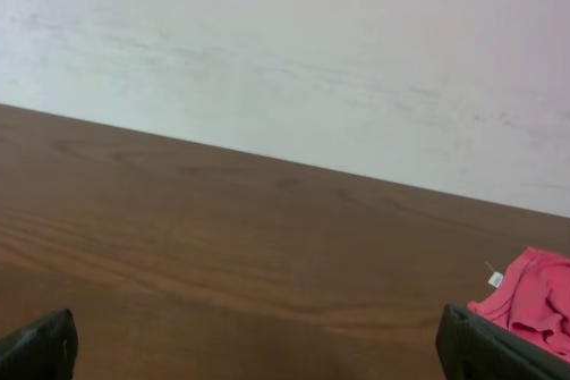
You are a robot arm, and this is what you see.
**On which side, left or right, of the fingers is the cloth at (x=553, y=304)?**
Pretty sure it's right.

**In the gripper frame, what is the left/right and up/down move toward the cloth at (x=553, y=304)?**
The gripper should go 307mm right and 180mm down.

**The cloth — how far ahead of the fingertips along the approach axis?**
The cloth: 229mm.

